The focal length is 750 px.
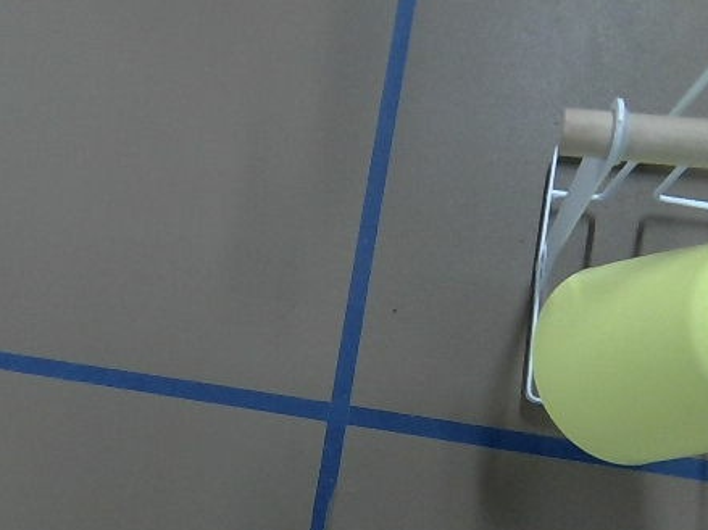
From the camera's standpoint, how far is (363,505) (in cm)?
36.8

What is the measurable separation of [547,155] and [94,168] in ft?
0.83

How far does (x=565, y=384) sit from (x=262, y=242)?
19.6 centimetres

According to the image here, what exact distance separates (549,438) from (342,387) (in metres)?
0.10

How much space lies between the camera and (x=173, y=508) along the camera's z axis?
1.249 feet

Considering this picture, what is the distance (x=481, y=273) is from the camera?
38.7 cm

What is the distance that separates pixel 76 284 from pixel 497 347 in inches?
9.22

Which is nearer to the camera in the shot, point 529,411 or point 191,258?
point 529,411

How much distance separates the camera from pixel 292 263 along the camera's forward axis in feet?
1.32

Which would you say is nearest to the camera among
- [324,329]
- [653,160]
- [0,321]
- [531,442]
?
[653,160]

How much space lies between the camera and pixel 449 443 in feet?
1.21

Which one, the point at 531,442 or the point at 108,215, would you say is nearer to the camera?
the point at 531,442

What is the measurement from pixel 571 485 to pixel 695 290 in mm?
175

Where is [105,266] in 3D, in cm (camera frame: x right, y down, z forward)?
(-14.0, 0.1, 41.7)

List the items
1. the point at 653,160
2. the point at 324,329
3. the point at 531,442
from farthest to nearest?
1. the point at 324,329
2. the point at 531,442
3. the point at 653,160

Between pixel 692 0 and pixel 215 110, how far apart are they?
26.5 centimetres

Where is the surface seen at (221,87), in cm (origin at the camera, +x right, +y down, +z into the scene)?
(-7.6, -10.2, 43.2)

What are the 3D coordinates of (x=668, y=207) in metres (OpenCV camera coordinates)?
(0.158, -0.029, 0.379)

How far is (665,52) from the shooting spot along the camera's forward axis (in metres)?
0.40

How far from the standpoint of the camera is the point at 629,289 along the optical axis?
0.790 feet

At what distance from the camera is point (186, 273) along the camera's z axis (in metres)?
0.41

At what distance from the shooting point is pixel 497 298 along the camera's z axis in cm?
38.2

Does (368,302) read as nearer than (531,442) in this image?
No
